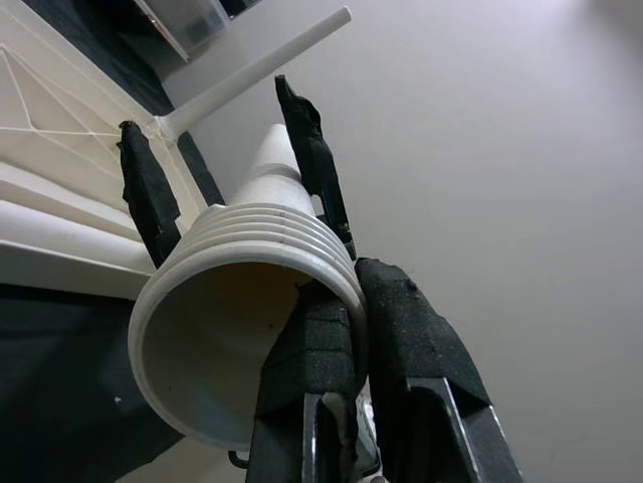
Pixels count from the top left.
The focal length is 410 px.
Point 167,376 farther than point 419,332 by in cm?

About 2.1 cm.

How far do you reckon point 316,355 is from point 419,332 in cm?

About 1.7 cm.

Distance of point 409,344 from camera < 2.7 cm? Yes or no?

No.

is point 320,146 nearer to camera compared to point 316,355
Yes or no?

No.

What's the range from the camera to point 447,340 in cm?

About 6.6 cm.

